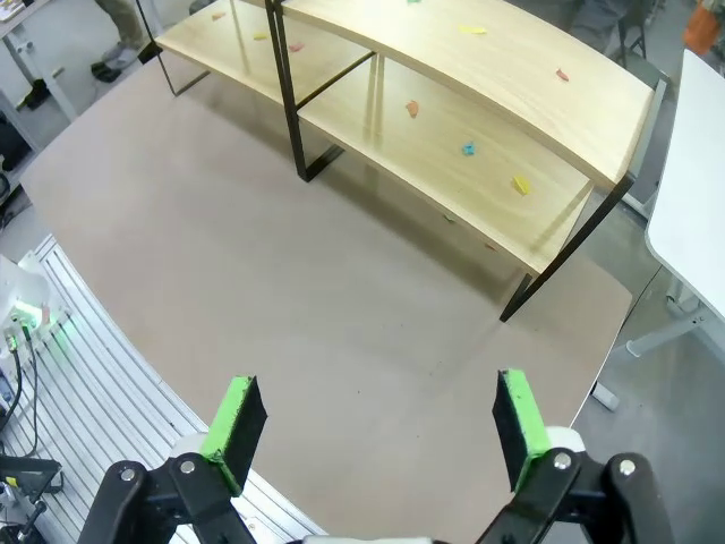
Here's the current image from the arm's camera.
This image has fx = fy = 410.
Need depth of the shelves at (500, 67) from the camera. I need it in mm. 338
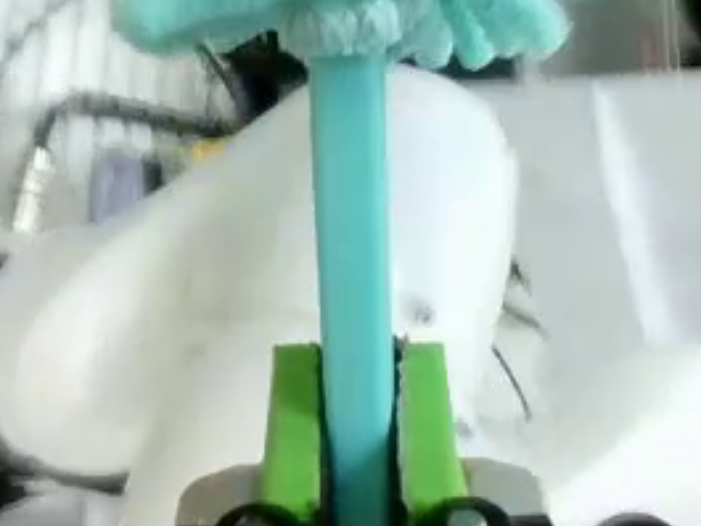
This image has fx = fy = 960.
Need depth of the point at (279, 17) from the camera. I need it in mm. 114
